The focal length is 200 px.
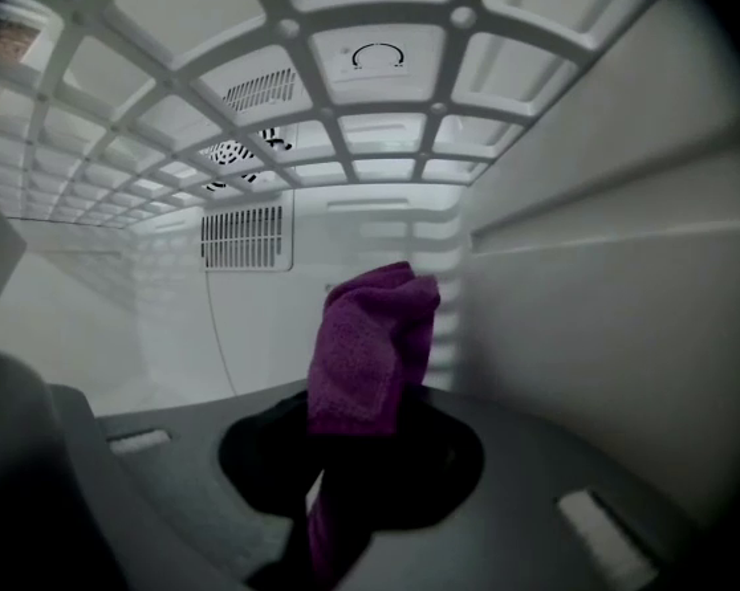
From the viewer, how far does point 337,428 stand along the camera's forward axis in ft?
0.21

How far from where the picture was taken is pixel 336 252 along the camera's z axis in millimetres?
130

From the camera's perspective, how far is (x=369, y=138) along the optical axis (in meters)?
0.11

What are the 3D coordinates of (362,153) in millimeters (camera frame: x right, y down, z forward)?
(-2, -58, 70)

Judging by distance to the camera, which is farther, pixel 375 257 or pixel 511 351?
pixel 375 257

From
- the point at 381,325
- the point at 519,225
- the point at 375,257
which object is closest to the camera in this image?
the point at 519,225

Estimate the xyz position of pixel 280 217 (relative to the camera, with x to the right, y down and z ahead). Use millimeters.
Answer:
(-65, -56, 130)

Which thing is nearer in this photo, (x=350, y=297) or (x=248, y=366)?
(x=350, y=297)

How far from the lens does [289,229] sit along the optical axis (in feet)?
0.43

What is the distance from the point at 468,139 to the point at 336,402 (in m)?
0.14

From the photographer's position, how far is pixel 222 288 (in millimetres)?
142

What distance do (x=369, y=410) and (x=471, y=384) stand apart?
67 millimetres

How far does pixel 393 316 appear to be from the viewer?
0.10m

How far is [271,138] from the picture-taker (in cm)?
11.1

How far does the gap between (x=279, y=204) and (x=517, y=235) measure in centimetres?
14.5

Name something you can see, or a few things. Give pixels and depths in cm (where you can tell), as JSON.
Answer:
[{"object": "purple cloth", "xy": [374, 331], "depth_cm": 8.7}, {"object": "wire shelf", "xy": [324, 93]}, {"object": "side wall", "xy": [614, 292]}]

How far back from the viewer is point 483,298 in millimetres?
92

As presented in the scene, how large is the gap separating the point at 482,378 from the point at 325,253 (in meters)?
0.12
